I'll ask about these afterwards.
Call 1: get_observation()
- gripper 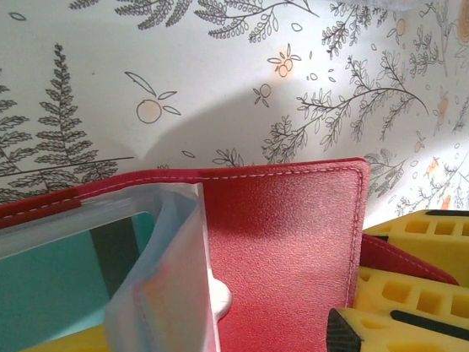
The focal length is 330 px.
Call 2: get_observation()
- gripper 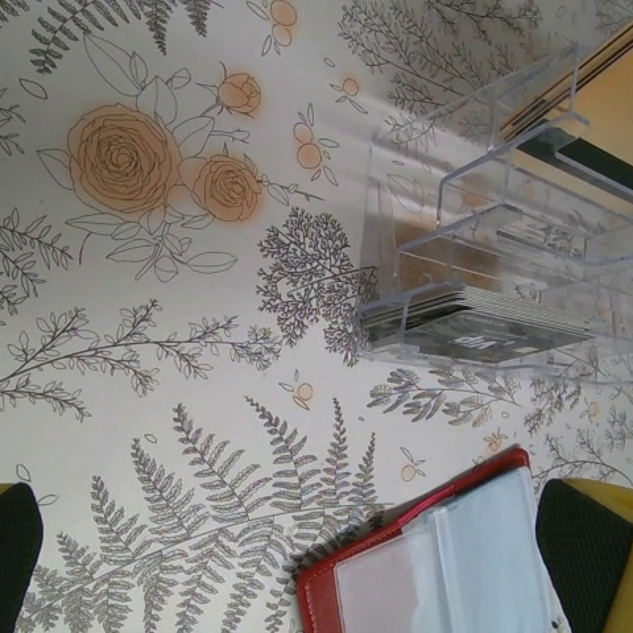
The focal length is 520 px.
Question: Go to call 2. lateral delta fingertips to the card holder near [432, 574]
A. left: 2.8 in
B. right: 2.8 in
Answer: B

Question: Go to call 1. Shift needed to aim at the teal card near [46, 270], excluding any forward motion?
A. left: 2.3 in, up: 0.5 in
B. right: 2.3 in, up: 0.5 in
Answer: A

